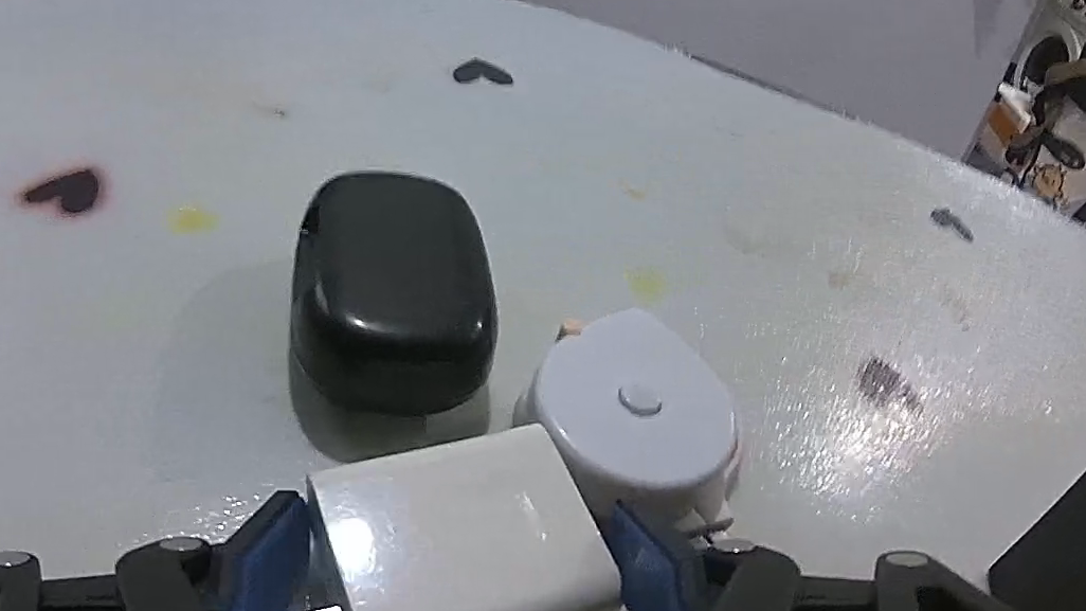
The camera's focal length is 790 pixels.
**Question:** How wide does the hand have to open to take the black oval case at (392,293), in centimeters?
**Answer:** 5.0cm

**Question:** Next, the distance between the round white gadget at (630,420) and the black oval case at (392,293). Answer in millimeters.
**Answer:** 63mm

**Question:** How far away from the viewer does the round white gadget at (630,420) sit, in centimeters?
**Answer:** 17.9cm

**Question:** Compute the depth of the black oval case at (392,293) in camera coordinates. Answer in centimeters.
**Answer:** 18.6cm

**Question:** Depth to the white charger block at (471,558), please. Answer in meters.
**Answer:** 0.139m

